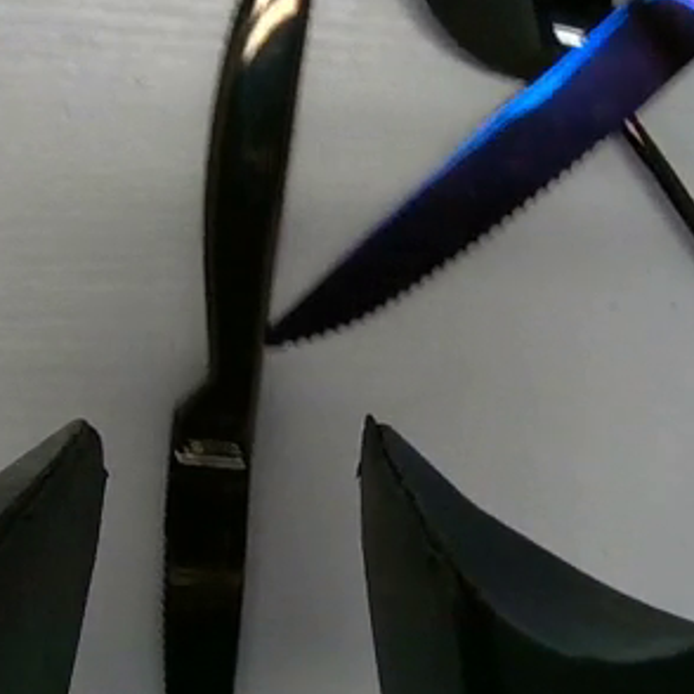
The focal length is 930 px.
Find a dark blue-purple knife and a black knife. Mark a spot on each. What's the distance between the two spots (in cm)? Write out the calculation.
Dark blue-purple knife: pixel (676, 12), depth ≈ 18.6 cm
Black knife: pixel (256, 83), depth ≈ 18.9 cm
Difference in the image plane ≈ 8.6 cm
Depth difference = 18.9 - 18.6 = 0.3 cm
Total distance = √(difference in the image plane² + depth difference²) = √(8.6² + 0.3²) = 8.6 cm
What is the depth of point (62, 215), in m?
0.196
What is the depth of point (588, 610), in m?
0.077
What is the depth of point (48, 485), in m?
0.113
